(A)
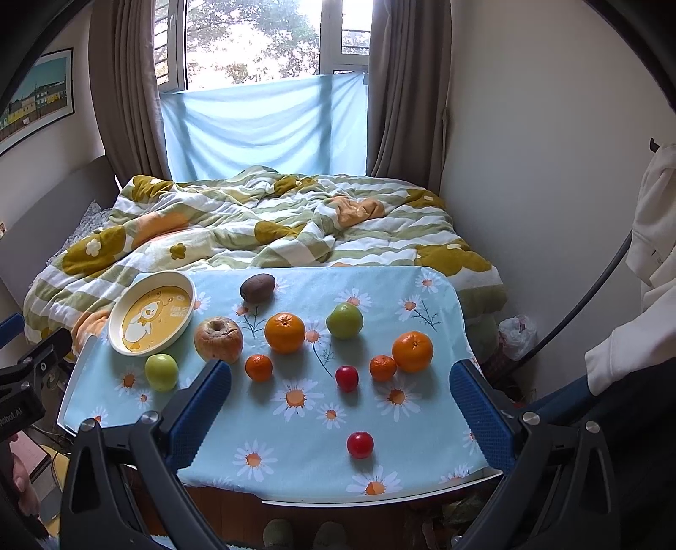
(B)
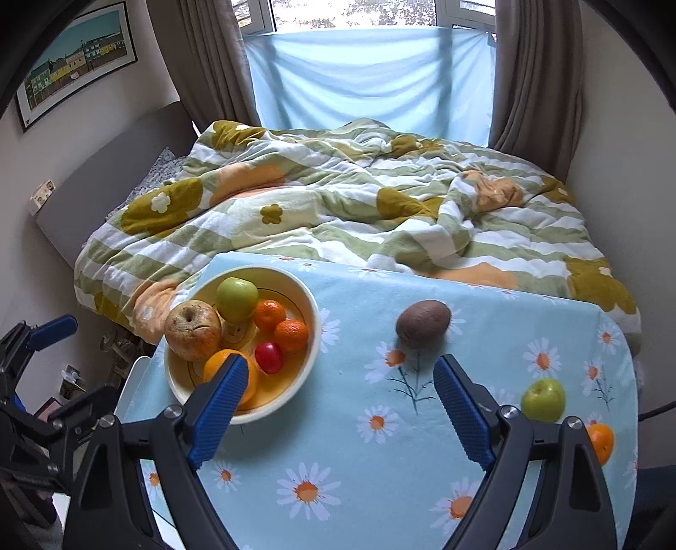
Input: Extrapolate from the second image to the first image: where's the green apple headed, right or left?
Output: Right.
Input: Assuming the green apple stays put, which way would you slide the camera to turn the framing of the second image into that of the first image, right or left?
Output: Left.
